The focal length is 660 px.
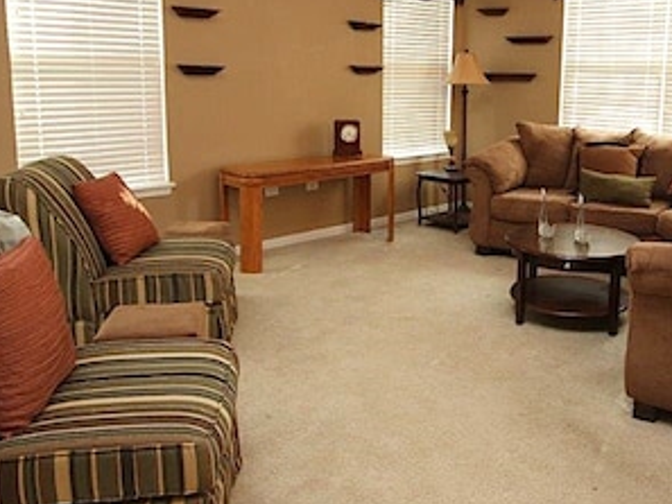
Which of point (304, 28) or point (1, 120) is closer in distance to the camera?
point (1, 120)

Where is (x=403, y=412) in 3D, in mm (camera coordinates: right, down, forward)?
(297, 652, 2835)

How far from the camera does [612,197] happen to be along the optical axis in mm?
4481

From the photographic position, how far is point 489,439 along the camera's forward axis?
2606 mm

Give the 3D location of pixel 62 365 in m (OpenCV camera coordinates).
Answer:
(-0.79, 0.32, 2.13)

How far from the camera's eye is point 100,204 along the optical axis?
3.35m

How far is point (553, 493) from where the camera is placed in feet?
7.43

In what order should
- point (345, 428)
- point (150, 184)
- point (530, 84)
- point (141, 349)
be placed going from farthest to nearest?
point (530, 84) > point (150, 184) > point (345, 428) > point (141, 349)

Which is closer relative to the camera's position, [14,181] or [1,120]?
[14,181]

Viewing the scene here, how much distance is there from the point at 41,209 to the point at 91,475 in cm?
160

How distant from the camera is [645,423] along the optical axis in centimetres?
264

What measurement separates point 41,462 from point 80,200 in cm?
179

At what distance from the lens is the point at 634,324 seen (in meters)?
2.57

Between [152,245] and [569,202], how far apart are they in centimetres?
283

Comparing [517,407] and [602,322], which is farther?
[602,322]

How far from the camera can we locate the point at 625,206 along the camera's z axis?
173 inches

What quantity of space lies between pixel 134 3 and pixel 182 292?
2.19m

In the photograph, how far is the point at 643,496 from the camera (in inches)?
87.3

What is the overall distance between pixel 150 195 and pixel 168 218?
8.9 inches

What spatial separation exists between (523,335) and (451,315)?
47 centimetres

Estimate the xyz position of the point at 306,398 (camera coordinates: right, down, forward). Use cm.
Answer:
(-11, 61, 298)

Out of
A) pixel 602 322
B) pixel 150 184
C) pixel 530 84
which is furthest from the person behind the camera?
pixel 530 84

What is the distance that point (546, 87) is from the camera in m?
5.67
